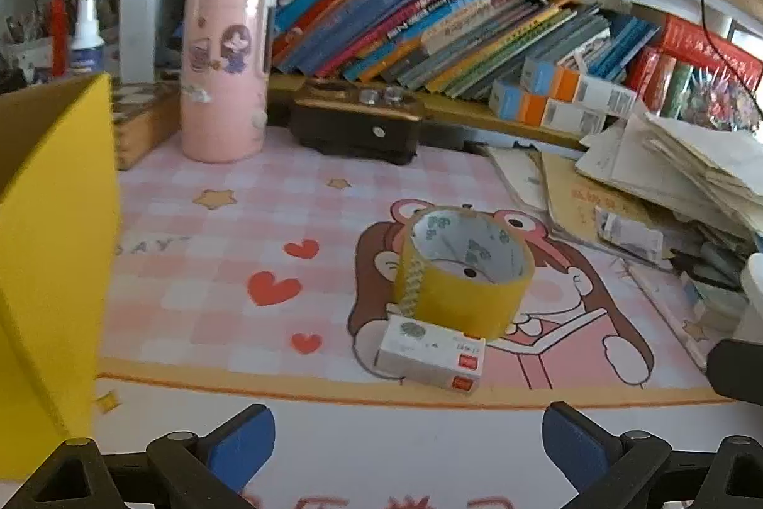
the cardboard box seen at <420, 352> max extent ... 5.3 centimetres
